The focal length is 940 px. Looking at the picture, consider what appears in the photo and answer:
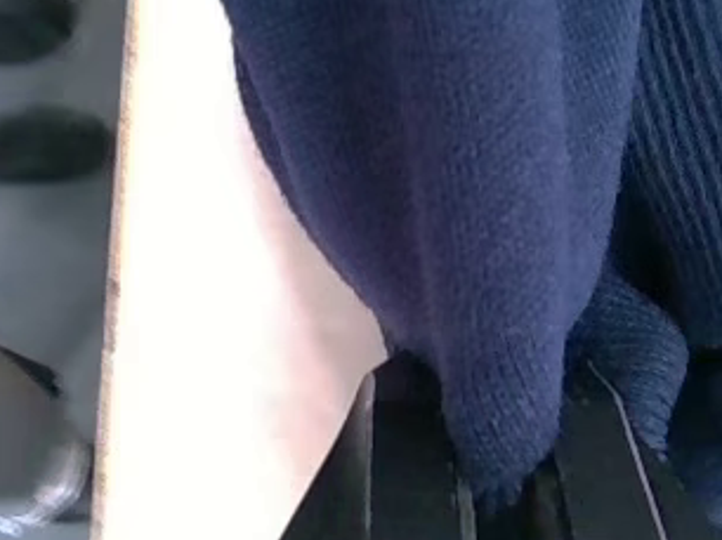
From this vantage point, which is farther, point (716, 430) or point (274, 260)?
point (274, 260)

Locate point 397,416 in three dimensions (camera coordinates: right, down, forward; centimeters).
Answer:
(0.3, 1.1, 7.2)

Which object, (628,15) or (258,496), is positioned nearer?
(628,15)

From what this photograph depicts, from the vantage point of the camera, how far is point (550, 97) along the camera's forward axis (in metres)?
0.069

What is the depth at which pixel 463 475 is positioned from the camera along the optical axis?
0.070m

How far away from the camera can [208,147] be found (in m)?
0.140

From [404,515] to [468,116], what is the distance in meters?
0.029

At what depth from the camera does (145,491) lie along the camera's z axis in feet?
0.431

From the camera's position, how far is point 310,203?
0.316 feet

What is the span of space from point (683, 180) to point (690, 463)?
0.092ft

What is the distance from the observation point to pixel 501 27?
0.068 meters

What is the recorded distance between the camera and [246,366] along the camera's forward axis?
0.135 metres

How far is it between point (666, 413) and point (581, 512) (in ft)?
0.076

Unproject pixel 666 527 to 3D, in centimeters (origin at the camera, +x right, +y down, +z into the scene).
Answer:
(2.2, 1.9, 6.6)

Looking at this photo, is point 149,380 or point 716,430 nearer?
point 716,430

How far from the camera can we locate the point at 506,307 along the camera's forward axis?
6.9 centimetres

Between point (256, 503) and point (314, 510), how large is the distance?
0.068 m

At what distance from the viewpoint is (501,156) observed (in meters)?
0.068

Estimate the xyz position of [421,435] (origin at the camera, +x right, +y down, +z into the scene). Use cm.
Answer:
(0.5, 1.3, 7.0)

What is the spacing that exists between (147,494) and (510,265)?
8.1cm
